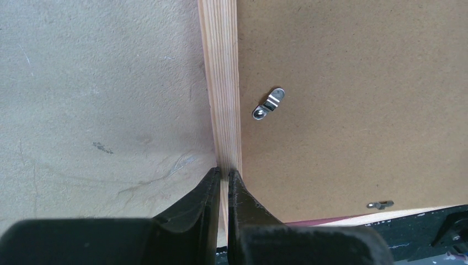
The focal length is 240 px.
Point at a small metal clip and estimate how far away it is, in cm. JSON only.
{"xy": [269, 106], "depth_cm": 13.5}
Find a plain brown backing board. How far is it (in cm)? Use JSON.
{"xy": [358, 143], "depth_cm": 16.4}
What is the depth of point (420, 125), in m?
0.162
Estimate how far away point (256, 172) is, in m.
0.166
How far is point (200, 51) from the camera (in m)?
0.120
